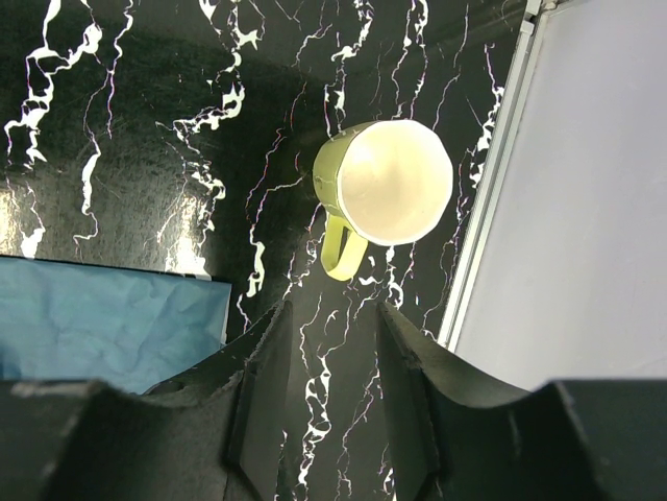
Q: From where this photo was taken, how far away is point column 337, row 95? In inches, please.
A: 14 inches
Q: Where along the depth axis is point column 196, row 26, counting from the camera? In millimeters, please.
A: 313 millimeters
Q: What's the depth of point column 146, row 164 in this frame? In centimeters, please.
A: 33 centimeters
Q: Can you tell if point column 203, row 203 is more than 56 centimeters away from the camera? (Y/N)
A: N
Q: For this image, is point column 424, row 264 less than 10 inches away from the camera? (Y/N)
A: N
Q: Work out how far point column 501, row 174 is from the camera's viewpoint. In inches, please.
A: 17 inches
